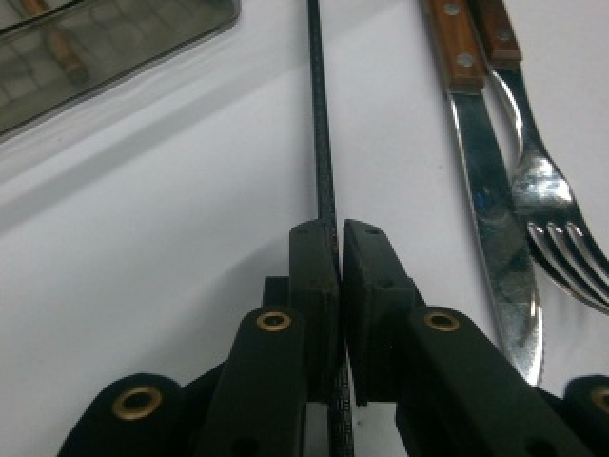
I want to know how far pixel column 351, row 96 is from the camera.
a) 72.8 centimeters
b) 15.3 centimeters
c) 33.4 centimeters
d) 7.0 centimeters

b

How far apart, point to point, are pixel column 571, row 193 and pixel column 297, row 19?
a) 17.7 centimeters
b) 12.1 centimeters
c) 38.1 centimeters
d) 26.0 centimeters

b

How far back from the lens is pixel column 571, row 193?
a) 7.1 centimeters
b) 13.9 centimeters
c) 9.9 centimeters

b

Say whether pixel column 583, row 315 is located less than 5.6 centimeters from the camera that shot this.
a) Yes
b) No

b

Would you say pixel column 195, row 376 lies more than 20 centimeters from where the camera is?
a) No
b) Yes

a

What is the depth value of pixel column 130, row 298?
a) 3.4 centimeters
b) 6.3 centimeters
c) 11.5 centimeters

c

